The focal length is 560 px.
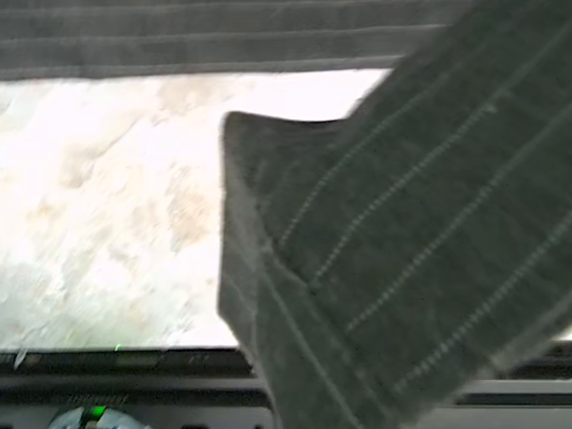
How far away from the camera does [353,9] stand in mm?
232

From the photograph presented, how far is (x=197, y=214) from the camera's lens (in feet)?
0.933

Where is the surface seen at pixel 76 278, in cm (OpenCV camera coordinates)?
(-11.0, 2.9, 30.3)

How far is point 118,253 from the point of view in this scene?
11.63 inches

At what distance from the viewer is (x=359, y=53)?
24.3 cm

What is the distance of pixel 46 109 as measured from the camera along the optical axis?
264 mm

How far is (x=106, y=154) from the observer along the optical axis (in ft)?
0.894

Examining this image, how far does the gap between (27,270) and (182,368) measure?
0.316ft

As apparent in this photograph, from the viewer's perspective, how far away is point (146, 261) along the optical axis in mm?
297

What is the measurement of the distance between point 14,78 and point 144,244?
9.7 centimetres

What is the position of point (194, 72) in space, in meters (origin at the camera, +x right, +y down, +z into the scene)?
(-0.041, -0.061, 0.251)

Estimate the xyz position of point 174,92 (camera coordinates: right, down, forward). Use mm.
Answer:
(-52, -54, 258)

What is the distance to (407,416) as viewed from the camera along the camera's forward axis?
0.092 m

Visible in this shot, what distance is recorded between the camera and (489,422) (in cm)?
33.1

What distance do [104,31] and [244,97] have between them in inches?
2.69
